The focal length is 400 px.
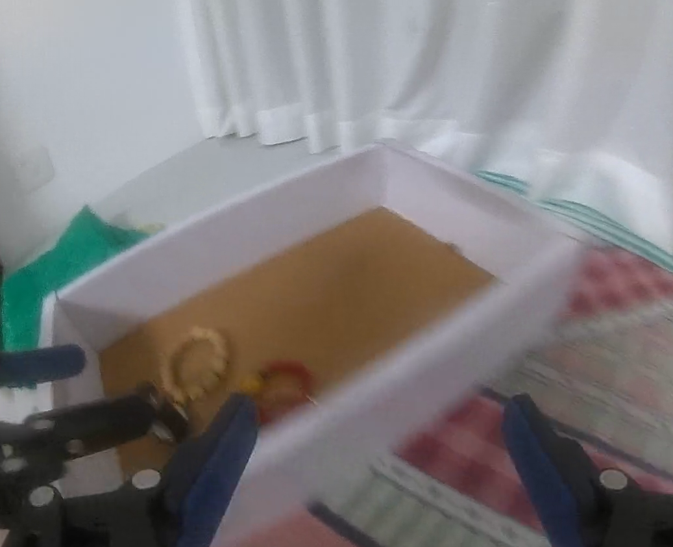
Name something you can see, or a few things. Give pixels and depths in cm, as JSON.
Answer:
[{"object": "white box", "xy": [417, 386], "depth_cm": 25.9}]

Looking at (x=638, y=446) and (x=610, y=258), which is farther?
(x=610, y=258)

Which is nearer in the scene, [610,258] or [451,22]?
[610,258]

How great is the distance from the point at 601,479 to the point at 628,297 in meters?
0.406

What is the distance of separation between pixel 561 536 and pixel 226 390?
342 mm

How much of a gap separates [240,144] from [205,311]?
0.597 metres

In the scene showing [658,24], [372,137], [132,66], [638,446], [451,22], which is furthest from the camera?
[132,66]

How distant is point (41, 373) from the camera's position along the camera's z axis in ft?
0.522

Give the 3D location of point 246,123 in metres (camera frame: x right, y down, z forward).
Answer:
(-0.227, -0.367, 0.915)

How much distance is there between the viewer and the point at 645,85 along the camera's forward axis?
0.338 meters

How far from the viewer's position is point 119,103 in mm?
808

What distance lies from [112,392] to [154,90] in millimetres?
786

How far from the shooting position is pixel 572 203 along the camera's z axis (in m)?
0.501

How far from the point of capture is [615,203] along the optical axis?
0.448 meters

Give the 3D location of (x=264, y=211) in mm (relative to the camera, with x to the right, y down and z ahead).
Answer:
(-88, -75, 473)

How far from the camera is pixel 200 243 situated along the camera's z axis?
17.56 inches

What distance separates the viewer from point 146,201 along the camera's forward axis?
77.9cm

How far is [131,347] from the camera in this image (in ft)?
1.396
